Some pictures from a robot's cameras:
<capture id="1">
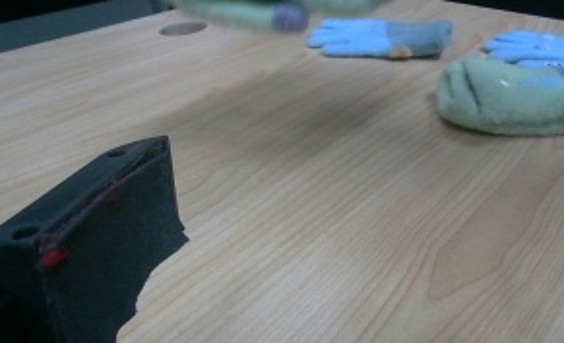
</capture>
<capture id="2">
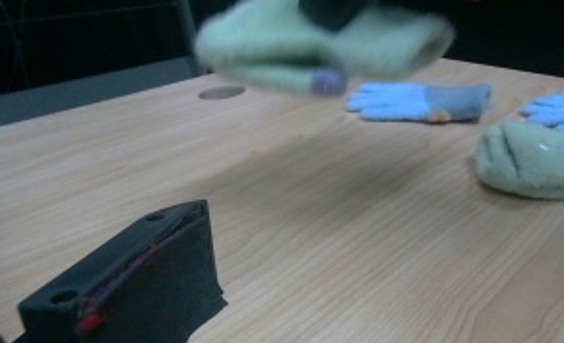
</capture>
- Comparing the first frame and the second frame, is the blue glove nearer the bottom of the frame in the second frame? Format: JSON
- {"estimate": "yes"}
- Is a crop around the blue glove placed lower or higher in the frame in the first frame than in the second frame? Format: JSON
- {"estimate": "higher"}
